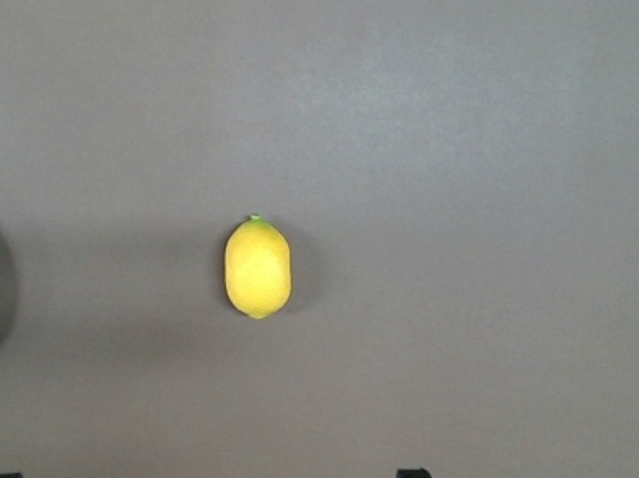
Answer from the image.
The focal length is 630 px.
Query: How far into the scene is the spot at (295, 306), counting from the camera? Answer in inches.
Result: About 24.0 in
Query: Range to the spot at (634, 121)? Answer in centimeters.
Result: About 60.9 cm
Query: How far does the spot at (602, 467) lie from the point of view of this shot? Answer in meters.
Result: About 0.648 m
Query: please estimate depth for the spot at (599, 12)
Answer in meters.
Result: About 0.595 m
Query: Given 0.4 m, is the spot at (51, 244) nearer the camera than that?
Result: No
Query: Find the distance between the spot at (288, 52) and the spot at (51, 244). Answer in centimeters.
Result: About 29.1 cm
